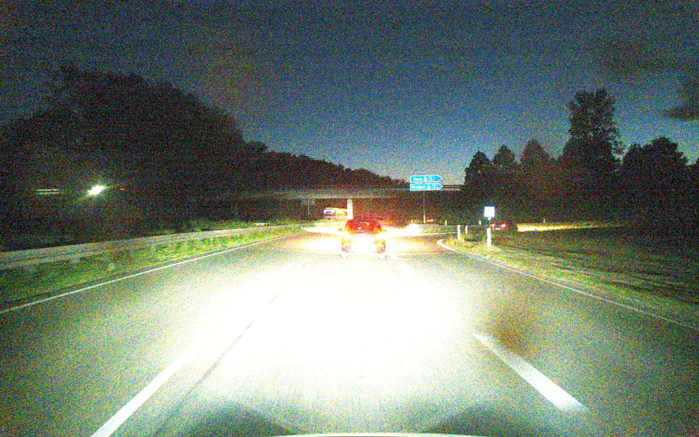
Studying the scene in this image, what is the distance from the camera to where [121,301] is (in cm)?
1040

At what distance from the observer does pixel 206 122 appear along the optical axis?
78.1 metres

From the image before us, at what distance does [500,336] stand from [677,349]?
6.92 feet

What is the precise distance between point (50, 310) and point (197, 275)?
574 centimetres

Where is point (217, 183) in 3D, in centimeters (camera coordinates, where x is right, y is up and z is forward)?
(-1807, 389, 7706)

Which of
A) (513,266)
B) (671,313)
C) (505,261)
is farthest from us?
(505,261)

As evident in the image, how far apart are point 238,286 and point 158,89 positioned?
73.5m

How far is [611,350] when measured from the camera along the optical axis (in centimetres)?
700

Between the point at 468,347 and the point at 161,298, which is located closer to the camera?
the point at 468,347

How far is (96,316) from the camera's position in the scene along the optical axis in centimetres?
874

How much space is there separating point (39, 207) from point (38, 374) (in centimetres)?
5600

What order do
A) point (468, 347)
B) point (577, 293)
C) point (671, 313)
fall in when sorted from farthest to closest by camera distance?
1. point (577, 293)
2. point (671, 313)
3. point (468, 347)

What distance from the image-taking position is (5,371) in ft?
18.8

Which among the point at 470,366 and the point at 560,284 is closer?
the point at 470,366

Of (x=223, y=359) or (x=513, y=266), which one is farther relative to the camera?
(x=513, y=266)

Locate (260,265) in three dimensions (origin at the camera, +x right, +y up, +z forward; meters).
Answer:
(-2.96, -1.50, 18.42)

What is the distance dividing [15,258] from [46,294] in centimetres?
86

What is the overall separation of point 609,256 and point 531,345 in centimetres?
1986

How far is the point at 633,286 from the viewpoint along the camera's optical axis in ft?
43.4

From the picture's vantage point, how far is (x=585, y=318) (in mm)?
9481

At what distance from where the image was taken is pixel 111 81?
218 feet

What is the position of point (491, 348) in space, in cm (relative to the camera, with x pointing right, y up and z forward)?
(163, -152, 704)

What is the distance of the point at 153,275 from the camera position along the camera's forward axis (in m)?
14.7
